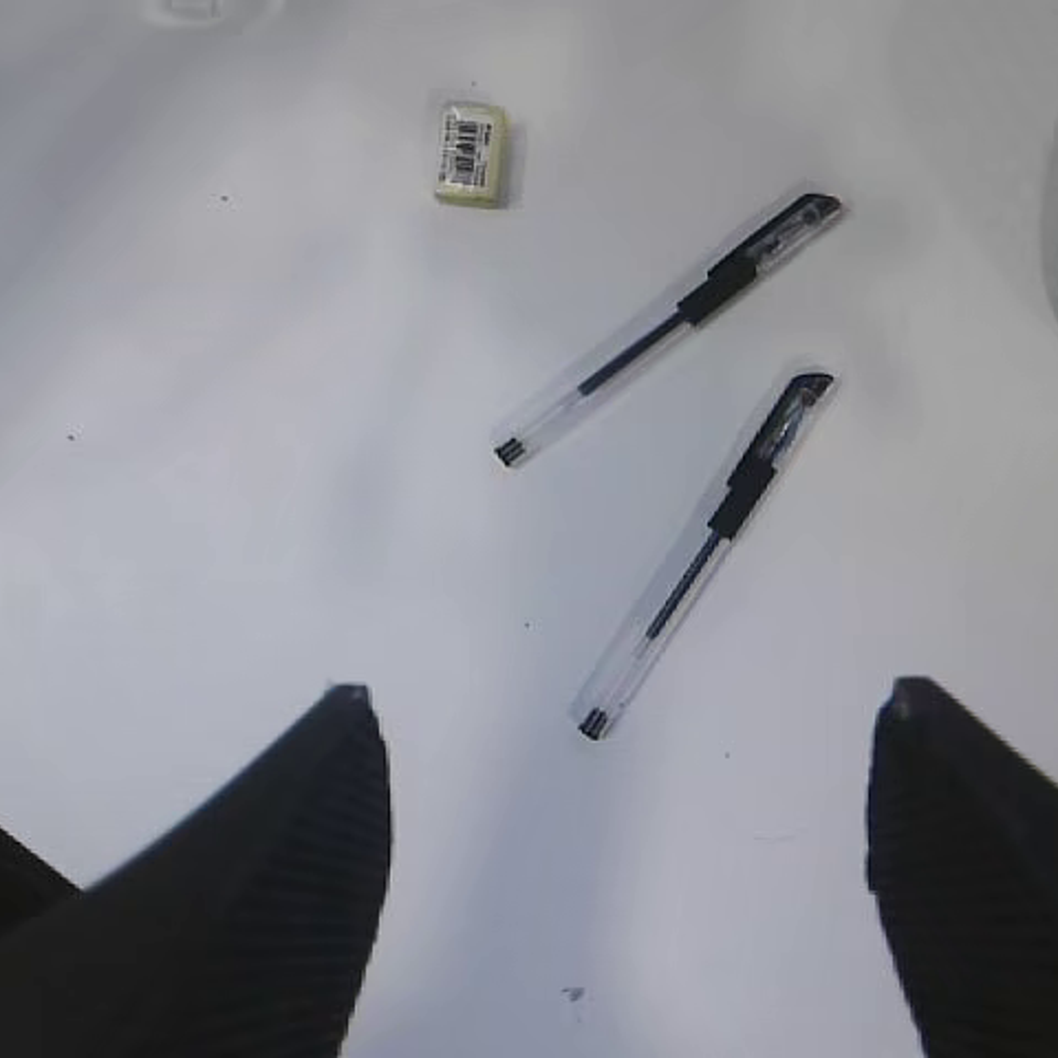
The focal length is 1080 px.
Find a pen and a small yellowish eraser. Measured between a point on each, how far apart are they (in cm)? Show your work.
Pen: at (638, 649), depth ≈ 37.7 cm
Small yellowish eraser: at (470, 126), depth ≈ 38.2 cm
Gap across the image ≈ 19.3 cm
Depth gap = 38.2 − 37.7 = 0.5 cm
Straight-line distance = √(gap across the image² + depth gap²) = √(19.3² + 0.5²) = 19.3 cm
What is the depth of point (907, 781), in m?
0.106
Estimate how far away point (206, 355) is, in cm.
38.5
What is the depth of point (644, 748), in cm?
37.5
